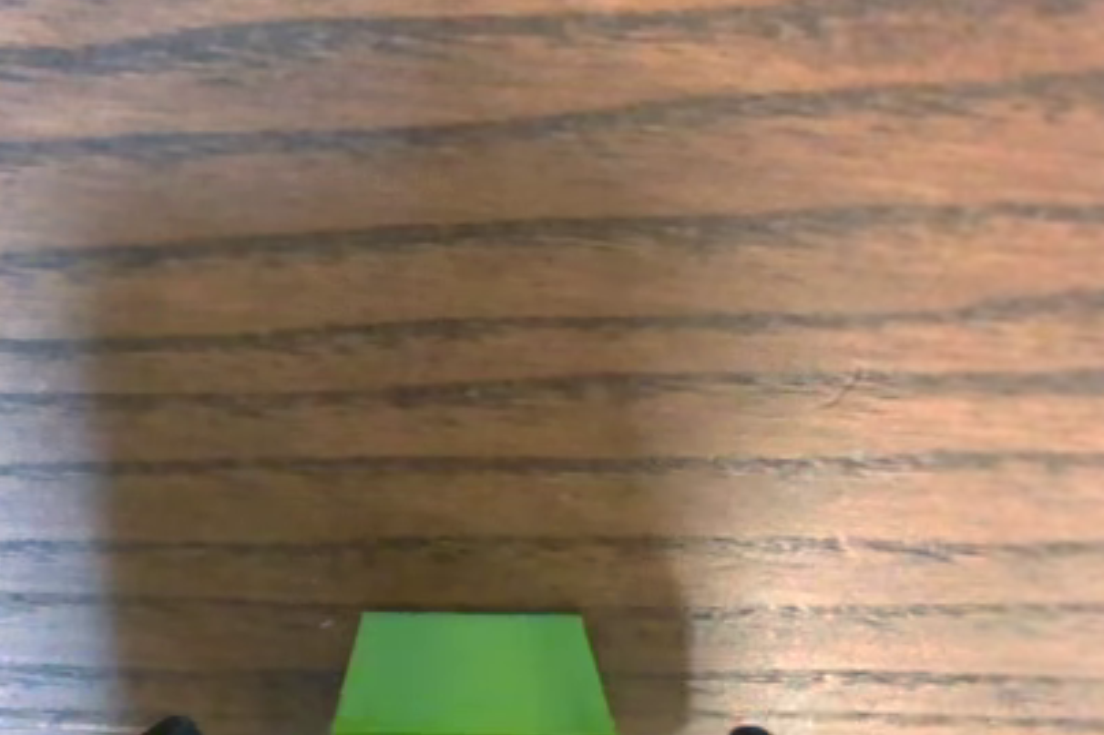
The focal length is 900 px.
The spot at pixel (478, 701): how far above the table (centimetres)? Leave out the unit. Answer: 2.6
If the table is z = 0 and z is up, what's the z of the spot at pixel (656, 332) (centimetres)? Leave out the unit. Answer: 0.0
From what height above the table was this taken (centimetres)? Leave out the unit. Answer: 10.5
